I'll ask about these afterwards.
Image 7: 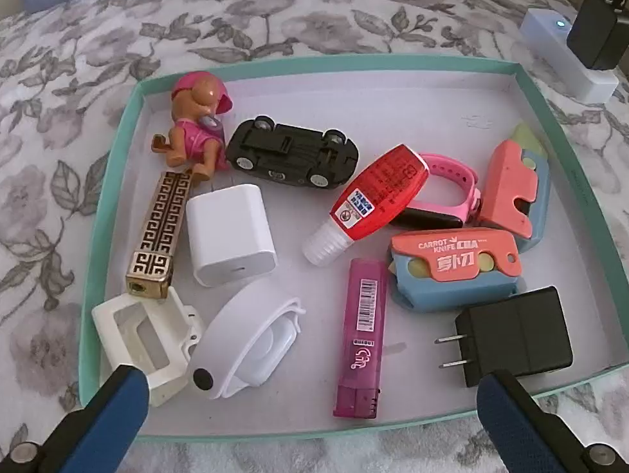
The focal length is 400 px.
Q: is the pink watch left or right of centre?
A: right
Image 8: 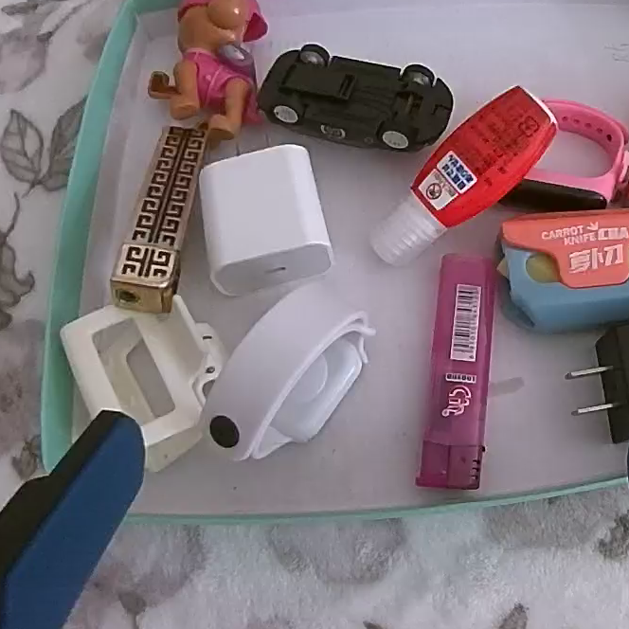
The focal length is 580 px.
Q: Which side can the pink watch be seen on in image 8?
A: right
